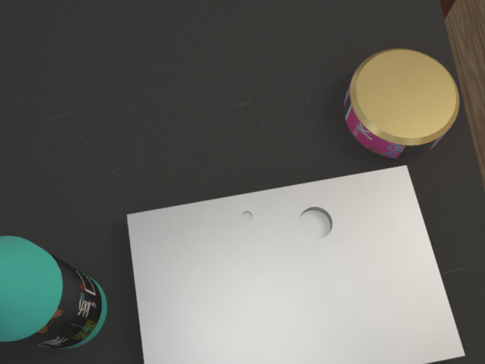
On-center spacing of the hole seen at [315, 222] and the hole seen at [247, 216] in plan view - 5.1 centimetres
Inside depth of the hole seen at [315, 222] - 1.0 centimetres
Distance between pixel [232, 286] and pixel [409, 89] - 20.3 centimetres
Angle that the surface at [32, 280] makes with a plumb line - 22°
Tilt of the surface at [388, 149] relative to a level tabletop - 90°
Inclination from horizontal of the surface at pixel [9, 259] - 68°
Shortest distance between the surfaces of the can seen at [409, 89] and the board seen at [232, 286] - 1.1 centimetres
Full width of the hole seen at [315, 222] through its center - 2.5 centimetres
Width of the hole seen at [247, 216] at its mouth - 0.8 centimetres
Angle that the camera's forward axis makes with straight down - 19°
